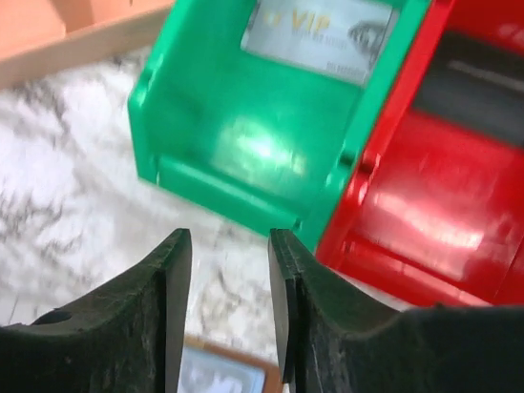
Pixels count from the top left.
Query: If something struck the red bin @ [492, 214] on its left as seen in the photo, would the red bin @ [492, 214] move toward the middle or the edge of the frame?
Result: the edge
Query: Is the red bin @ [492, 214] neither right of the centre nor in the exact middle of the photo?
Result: no
